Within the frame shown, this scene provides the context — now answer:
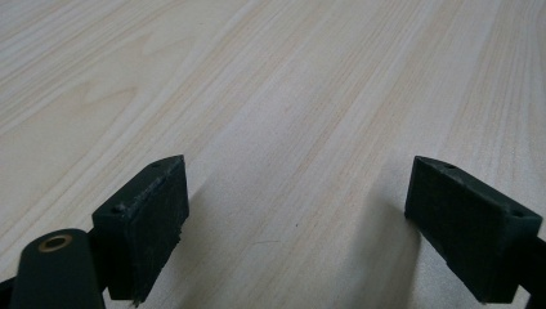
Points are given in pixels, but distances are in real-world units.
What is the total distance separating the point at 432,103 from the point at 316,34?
0.068 m

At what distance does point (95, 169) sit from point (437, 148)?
14.2cm

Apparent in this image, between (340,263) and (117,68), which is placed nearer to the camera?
(340,263)

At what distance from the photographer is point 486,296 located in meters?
0.065

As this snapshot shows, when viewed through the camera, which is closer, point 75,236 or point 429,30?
point 75,236

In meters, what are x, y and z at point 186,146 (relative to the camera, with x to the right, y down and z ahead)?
(-0.037, -0.004, 0.118)

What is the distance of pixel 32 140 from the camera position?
11.9 centimetres

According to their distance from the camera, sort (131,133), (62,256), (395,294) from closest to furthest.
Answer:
(62,256), (395,294), (131,133)

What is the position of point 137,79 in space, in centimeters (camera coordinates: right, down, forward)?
(-6.6, -3.7, 13.5)

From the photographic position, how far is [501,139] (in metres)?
0.120

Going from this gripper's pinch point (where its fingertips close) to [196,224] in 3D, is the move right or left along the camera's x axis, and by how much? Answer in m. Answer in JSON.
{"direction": "left", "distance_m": 0.038}

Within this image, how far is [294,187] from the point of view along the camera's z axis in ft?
0.361

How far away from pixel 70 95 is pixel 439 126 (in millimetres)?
169

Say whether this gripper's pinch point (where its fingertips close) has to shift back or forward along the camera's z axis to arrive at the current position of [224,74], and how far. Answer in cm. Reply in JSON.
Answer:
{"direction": "forward", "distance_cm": 2.3}

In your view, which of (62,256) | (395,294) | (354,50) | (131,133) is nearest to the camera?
(62,256)

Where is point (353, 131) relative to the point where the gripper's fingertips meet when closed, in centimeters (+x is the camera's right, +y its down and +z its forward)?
(2.5, -1.7, 0.8)

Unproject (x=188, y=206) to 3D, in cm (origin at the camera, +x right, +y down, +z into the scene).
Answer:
(-3.2, 1.9, 10.4)

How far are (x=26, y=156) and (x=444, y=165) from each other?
0.513 feet

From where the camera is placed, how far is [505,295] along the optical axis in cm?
6.4

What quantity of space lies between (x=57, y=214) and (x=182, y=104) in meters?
0.065

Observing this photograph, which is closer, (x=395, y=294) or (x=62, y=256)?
(x=62, y=256)

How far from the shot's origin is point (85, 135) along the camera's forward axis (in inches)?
4.73

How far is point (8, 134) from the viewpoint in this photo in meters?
0.120

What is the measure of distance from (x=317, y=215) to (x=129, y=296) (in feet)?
0.214

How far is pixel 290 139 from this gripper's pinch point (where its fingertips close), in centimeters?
1.5

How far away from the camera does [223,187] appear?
0.110 metres

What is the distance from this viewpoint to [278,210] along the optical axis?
0.106 meters
